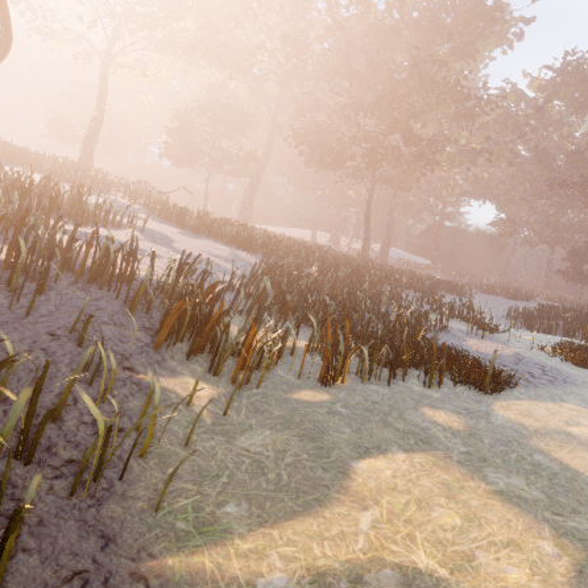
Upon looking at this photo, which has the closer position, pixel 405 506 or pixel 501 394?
pixel 405 506

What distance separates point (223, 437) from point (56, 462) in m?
1.93

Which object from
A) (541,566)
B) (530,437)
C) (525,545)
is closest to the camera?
(541,566)

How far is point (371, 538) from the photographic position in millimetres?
4328

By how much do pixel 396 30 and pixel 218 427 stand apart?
139ft

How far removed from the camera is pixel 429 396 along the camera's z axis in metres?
8.84

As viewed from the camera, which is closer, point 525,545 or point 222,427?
point 525,545

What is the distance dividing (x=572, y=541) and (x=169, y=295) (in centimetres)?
851

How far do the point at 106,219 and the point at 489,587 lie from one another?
15809 millimetres

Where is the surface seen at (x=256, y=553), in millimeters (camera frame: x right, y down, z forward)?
(-302, 2206, 3883)

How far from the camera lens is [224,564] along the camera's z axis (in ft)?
12.1

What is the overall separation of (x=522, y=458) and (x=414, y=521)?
2878 mm

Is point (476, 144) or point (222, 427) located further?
point (476, 144)

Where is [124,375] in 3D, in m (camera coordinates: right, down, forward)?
(-2.35, 1.10, 6.26)

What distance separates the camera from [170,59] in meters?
36.5

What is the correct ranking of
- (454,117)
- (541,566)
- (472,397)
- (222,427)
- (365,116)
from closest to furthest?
(541,566) → (222,427) → (472,397) → (365,116) → (454,117)

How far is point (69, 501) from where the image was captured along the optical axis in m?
3.87

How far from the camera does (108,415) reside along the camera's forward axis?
5235 mm

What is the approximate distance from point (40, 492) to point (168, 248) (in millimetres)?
13271

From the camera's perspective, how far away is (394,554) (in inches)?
164

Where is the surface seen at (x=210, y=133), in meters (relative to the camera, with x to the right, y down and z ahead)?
(-8.02, -15.74, 40.55)

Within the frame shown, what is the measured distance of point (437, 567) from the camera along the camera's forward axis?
4.06m

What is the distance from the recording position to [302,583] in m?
3.66
